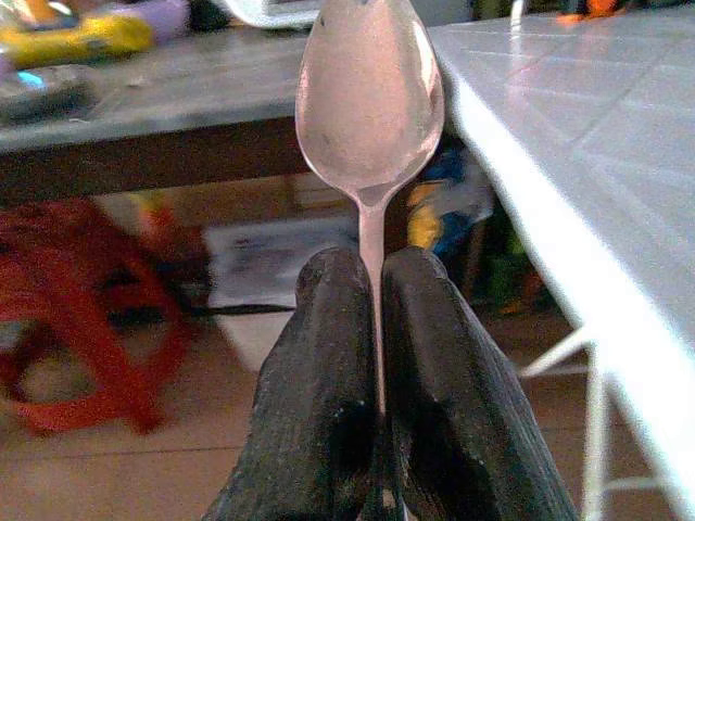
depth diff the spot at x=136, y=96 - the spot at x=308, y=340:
51.7 centimeters
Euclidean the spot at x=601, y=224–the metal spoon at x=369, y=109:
15.9 centimeters
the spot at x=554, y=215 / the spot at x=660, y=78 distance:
23.5 centimeters
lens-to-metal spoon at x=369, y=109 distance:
12.0 centimeters
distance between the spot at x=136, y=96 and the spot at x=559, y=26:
59.2 centimeters
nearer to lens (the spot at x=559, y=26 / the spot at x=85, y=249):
the spot at x=559, y=26
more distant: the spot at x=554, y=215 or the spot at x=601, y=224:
the spot at x=554, y=215
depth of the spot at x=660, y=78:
38.3 centimeters
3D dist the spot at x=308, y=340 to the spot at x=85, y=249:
93.5 centimeters
